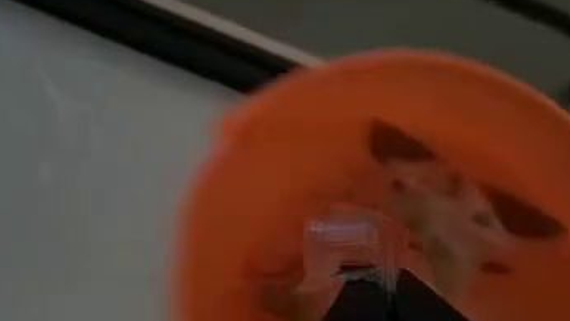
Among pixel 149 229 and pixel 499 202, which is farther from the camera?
pixel 149 229

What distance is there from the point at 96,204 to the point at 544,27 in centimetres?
143.6

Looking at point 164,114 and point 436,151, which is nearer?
point 436,151

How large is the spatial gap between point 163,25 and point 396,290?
0.243 metres

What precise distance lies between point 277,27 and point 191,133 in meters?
1.100

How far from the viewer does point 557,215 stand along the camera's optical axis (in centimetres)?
18.8

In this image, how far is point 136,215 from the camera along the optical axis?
27.1cm

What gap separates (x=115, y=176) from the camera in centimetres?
27.9

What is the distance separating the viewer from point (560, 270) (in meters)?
0.188

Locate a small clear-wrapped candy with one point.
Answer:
(342, 242)

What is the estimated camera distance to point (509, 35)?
1390 mm

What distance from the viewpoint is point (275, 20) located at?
4.449ft

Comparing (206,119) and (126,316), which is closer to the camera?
(126,316)

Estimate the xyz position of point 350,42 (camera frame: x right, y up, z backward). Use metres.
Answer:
(0.164, 0.290, -1.345)

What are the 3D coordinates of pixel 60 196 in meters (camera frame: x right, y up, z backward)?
(-0.109, -0.018, -0.272)

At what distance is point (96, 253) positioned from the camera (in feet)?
0.858

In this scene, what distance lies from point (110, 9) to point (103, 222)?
116mm

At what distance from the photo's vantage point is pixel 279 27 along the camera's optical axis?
53.04 inches
